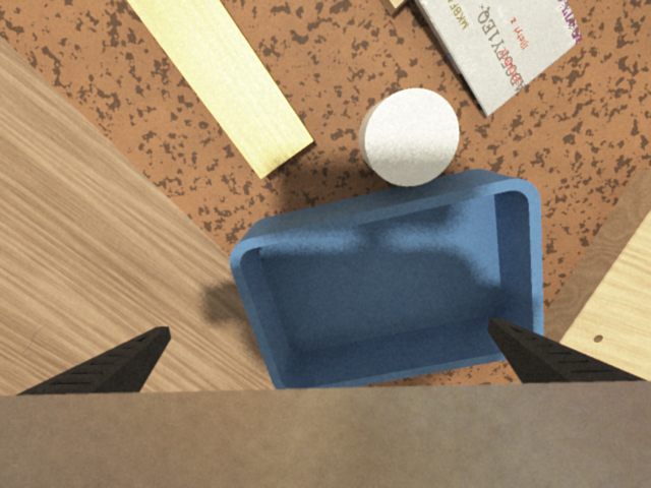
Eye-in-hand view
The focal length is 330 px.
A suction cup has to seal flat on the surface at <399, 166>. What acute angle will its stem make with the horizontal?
90°
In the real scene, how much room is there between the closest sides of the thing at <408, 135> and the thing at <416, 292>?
0.005 m
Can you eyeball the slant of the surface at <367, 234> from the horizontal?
0°
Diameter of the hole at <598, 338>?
0.004 m
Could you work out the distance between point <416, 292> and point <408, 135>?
0.077 m
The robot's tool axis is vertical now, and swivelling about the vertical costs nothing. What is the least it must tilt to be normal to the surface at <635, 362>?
0°
